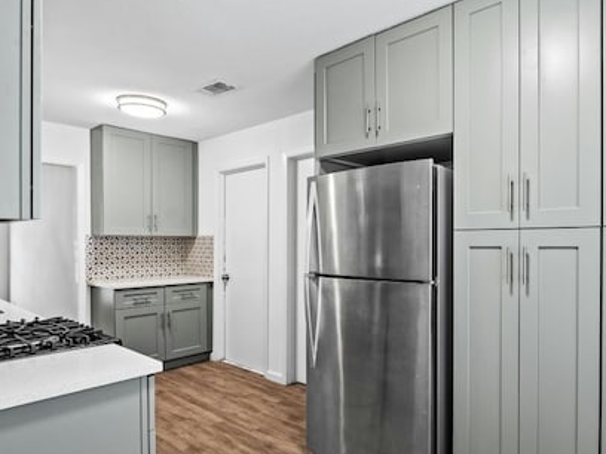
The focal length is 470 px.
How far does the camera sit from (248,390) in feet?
13.0

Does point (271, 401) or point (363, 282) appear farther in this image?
point (271, 401)

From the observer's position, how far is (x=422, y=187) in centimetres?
206

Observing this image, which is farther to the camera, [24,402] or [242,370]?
[242,370]

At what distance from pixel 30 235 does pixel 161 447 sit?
2.67 metres

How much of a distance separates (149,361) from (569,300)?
1528 millimetres

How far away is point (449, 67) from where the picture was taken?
2.11 m

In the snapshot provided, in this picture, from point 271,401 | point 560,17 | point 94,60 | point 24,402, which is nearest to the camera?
point 24,402

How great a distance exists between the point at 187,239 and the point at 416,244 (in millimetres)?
3800

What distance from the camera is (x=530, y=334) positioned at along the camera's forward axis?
1.80 meters

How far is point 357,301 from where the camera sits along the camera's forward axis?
7.56ft

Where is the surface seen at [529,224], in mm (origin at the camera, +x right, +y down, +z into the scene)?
(924, -9, 1817)

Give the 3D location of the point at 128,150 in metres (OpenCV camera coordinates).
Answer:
(-1.65, -0.72, 4.78)

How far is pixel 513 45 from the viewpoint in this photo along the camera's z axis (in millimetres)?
1899

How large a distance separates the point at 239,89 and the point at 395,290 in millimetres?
2061

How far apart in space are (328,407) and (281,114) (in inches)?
101

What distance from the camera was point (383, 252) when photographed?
219cm

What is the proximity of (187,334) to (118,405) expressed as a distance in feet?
11.7

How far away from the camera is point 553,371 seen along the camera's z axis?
1728 mm

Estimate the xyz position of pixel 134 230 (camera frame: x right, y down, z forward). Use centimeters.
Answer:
(-162, 5, 479)

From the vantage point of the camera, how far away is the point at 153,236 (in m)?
5.06

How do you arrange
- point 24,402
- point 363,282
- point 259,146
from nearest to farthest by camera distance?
point 24,402
point 363,282
point 259,146

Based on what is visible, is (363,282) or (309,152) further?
(309,152)
